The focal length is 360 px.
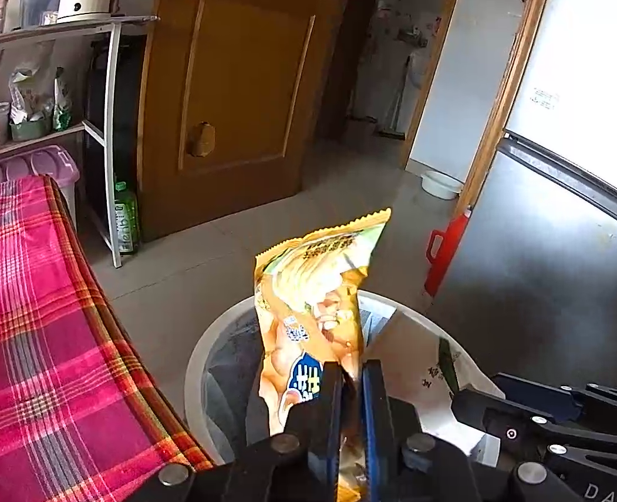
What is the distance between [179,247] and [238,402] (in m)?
0.953

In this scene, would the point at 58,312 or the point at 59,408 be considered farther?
the point at 58,312

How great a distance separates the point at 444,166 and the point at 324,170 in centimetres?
84.1

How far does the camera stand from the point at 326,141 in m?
2.746

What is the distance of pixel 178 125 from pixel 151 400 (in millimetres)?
1051

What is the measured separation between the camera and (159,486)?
0.059 m

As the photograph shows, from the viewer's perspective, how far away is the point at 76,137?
39.83 inches

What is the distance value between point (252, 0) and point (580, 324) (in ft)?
4.104

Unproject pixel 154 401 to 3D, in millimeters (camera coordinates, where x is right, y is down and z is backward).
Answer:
(-83, 77, -167)

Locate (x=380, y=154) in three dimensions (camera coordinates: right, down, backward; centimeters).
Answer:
(55.5, -76.8, -274.6)

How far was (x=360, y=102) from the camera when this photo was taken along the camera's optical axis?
3056mm

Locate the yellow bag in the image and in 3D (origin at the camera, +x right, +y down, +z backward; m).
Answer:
(316, 320), at (0.003, 0.024, -0.126)

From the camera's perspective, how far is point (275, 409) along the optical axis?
0.450ft

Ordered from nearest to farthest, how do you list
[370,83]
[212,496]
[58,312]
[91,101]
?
[212,496] < [58,312] < [91,101] < [370,83]

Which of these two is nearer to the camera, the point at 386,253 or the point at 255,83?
the point at 255,83

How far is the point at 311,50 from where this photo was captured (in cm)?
128.7

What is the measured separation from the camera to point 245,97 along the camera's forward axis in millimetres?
1188

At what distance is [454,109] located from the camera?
83.07 inches
